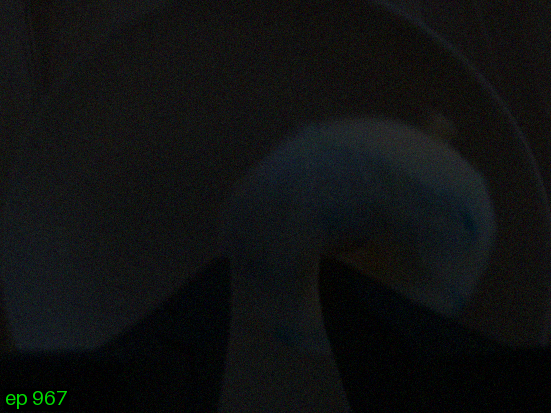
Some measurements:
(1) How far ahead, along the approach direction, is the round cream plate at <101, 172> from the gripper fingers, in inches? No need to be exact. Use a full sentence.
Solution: Only counting the approach direction, the round cream plate at <101, 172> is forward of the fingertip plane by 2 in.
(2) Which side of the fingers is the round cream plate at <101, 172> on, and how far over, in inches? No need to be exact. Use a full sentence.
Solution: To be in line with the round cream plate at <101, 172>, the fingertips should slide 3 in left.
